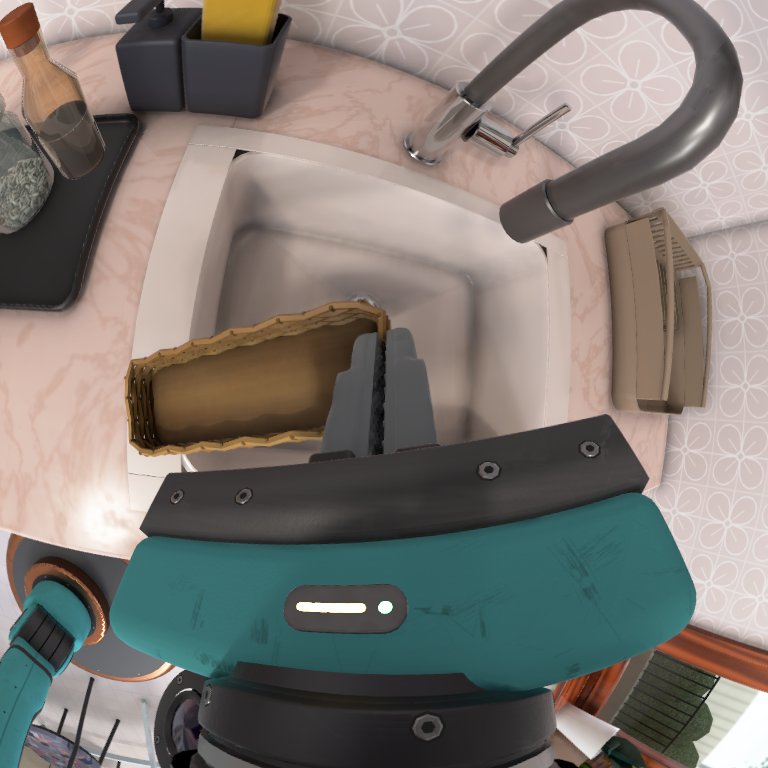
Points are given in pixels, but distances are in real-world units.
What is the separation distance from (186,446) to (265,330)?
8.0 cm

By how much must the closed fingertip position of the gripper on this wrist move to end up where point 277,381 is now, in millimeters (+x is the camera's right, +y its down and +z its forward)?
(-59, 14, 25)

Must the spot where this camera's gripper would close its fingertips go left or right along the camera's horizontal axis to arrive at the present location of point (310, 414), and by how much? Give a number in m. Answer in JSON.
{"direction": "left", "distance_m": 0.040}

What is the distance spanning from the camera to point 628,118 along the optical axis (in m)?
0.299

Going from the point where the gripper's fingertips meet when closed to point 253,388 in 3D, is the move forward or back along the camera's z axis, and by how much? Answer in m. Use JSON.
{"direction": "forward", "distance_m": 0.027}

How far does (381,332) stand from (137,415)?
0.166m

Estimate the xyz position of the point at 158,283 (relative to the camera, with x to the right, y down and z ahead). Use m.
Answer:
(-0.186, -0.083, 0.225)

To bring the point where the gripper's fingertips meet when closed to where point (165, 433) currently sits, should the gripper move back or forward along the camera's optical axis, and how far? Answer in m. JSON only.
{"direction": "forward", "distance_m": 0.036}

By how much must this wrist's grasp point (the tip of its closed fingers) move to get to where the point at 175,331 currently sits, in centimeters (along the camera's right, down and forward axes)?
(-16.9, -2.7, 8.1)

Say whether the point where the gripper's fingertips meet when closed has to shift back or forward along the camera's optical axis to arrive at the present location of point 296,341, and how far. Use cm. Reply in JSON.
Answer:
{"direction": "forward", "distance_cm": 2.5}

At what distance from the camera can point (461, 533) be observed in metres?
0.050

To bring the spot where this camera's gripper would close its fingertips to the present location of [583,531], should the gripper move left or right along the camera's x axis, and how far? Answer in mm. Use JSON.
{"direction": "right", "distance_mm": 30}

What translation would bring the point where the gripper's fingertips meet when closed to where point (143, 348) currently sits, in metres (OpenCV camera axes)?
(-0.195, -0.013, 0.070)

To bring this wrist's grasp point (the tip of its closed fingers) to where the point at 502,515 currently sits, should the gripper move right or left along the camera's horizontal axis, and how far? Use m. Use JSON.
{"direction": "right", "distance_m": 0.018}

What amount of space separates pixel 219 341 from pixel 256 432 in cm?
5.4

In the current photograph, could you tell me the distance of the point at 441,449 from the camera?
0.065 metres

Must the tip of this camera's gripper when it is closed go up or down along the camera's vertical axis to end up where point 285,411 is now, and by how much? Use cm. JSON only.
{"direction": "down", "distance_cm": 3.0}

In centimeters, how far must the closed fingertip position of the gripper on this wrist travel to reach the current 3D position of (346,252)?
36.0

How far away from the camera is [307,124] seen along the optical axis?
27.3 cm

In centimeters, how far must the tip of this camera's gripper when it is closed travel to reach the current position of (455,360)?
39.9
